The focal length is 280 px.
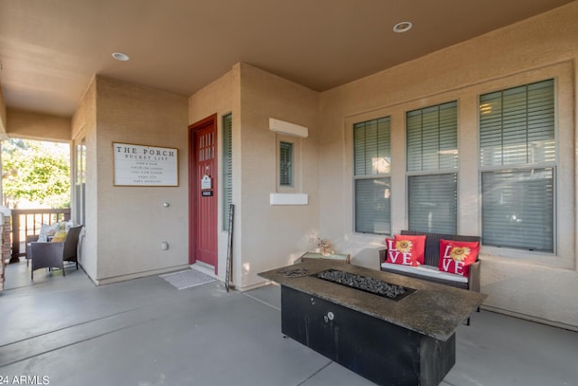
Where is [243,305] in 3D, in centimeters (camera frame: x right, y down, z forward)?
(-55, 137, 334)

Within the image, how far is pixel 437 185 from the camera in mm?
3740

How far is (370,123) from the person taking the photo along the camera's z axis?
14.5 ft

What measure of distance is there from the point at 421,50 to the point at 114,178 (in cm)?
474

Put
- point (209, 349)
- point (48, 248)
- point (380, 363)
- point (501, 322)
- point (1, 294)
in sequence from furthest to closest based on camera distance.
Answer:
1. point (48, 248)
2. point (1, 294)
3. point (501, 322)
4. point (209, 349)
5. point (380, 363)

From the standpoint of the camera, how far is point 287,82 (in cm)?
446

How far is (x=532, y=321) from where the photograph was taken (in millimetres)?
2886

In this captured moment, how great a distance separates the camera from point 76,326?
2769 mm

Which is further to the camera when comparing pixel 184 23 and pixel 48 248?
pixel 48 248

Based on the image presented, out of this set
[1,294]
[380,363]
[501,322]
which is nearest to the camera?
[380,363]

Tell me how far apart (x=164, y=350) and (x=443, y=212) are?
3.55m

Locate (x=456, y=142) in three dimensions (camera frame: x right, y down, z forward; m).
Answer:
(2.15, -0.64, 3.58)

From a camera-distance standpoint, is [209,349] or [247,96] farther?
[247,96]

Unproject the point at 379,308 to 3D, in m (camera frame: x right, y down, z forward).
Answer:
(0.59, 0.75, 1.79)

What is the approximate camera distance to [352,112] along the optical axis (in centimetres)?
454

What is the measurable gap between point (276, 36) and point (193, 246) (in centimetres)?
369

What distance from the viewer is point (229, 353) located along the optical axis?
2.32m

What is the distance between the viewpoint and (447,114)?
12.0 feet

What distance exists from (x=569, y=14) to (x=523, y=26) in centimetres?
35

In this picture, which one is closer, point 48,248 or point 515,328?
point 515,328

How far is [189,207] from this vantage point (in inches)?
198

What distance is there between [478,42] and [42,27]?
4.87 m

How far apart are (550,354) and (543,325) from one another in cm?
66
